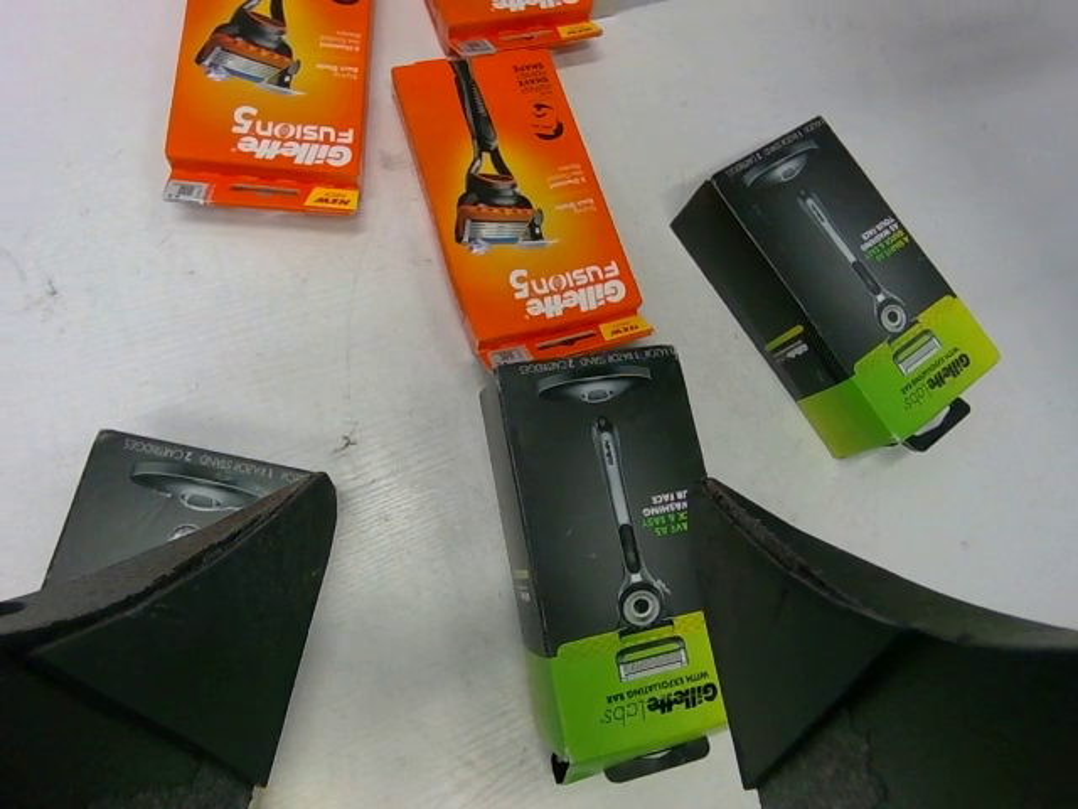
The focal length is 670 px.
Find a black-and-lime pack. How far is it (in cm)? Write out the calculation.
Position in the image: (854, 319)
Edge pixels: (743, 161), (939, 437)
Span in the image = √((939 - 743)² + (437 - 161)²) = 339 px
True span ≈ 19.7 cm
Distance = focal length × true span / span in the image = 670 × 19.7 / 339 = 38.9 cm
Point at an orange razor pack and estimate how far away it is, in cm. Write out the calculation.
Position in the image: (474, 26)
Edge pixels: (437, 27), (600, 27)
Span in the image = 600 - 437 = 163 px
True span ≈ 10.4 cm
Distance = focal length × true span / span in the image = 670 × 10.4 / 163 = 42.7 cm
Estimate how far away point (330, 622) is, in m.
0.327
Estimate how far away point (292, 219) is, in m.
0.371
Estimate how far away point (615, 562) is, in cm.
30.8
